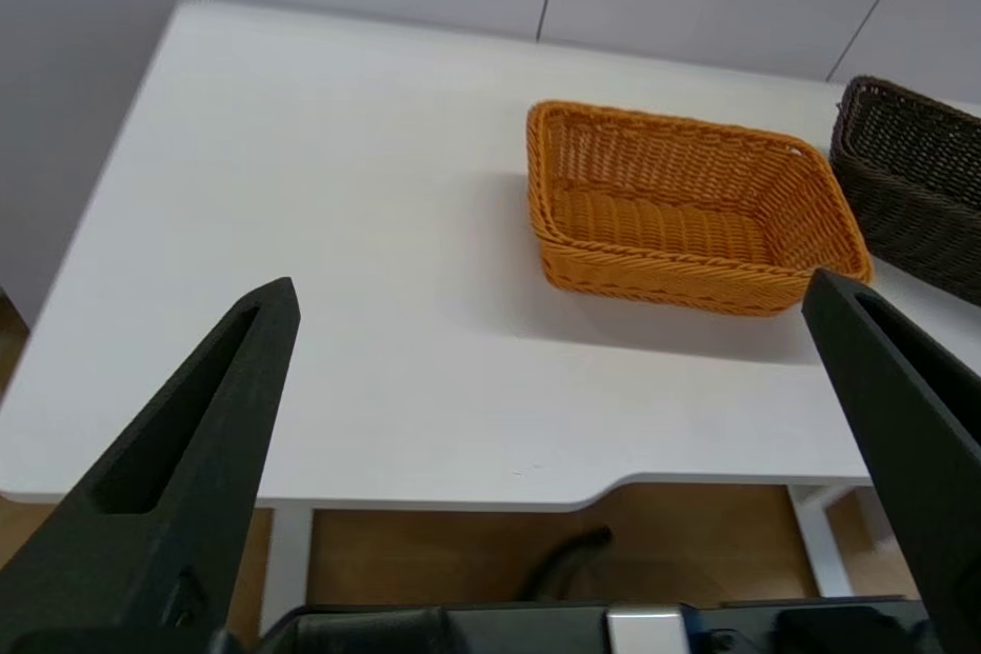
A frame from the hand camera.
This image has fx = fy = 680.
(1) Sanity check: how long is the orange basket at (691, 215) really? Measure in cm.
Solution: 28.8 cm
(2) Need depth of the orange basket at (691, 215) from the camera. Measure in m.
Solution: 0.686 m
